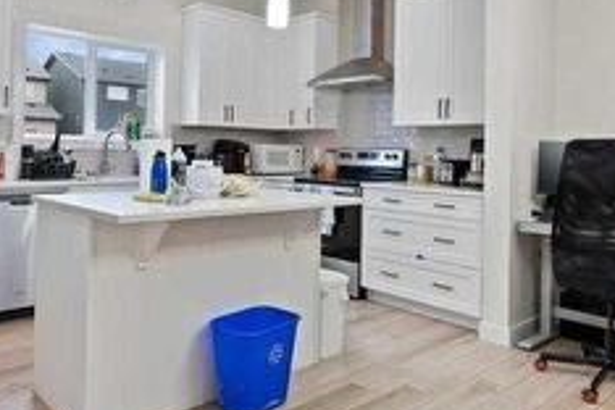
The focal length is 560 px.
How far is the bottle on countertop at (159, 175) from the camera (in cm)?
239.2
